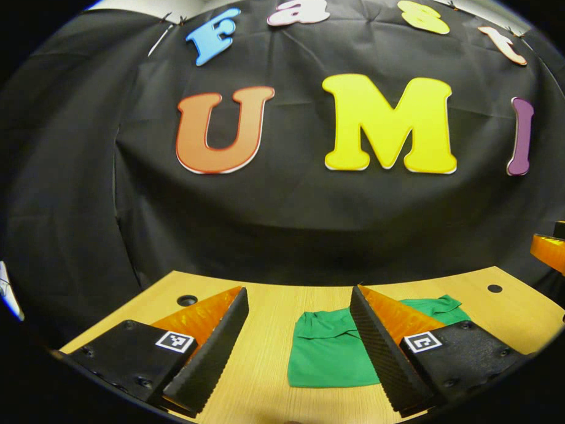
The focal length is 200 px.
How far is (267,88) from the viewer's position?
1.427ft

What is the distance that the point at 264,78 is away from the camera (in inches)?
17.03

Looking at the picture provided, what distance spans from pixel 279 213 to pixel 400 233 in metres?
0.31

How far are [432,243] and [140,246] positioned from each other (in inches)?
38.23

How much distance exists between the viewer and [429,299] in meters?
0.34

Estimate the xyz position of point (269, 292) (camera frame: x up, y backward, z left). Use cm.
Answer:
(-23.4, -47.0, 3.7)

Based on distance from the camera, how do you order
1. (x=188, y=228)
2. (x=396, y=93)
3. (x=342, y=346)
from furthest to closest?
(x=188, y=228)
(x=396, y=93)
(x=342, y=346)

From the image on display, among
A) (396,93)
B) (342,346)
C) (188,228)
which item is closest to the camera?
(342,346)

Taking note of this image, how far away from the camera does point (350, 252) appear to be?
45.9 cm

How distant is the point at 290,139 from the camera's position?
441 mm

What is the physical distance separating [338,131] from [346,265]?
0.38 metres

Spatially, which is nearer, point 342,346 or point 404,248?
point 342,346

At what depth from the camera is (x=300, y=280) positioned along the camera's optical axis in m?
0.50

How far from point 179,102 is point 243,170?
0.37 m

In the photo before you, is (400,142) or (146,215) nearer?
(400,142)

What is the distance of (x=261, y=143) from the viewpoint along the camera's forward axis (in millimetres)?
451

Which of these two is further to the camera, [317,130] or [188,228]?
[188,228]

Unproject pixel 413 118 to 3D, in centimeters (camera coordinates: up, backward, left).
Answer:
(27.0, -36.0, -31.8)

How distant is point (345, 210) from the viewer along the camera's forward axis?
43.8cm

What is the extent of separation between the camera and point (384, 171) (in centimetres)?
41.5

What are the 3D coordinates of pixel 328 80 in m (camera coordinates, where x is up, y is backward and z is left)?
(0.383, -0.386, -0.105)

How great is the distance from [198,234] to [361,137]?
0.53 metres

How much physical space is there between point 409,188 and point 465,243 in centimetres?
31.9
